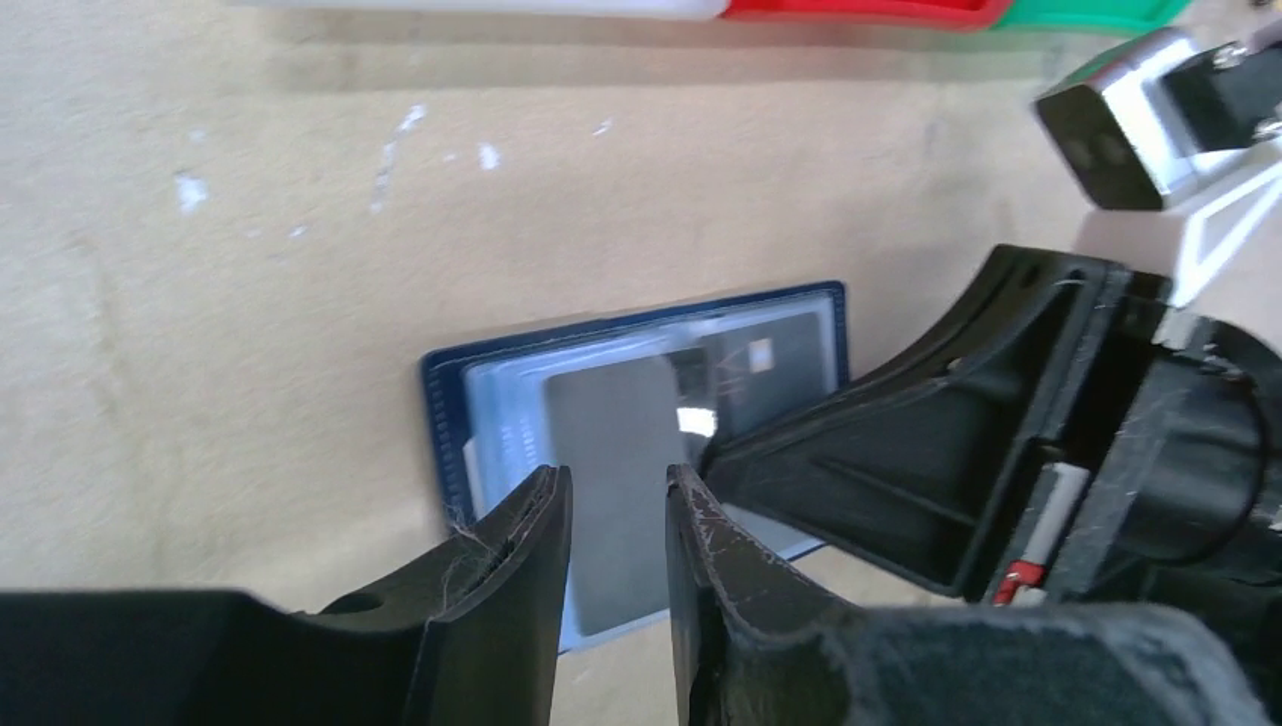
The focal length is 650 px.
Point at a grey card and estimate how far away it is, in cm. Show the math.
Position in the image: (611, 401)
Opposite edges: (608, 364), (639, 616)
Apparent span = √((639 - 608)² + (616 - 364)²) = 254 px
Physical span ≈ 8.4 cm
Distance from the camera = focal length · physical span / apparent span = 650 · 8.4 / 254 = 21.5 cm
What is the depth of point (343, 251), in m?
0.165
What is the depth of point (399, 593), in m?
0.074
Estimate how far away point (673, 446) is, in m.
0.211
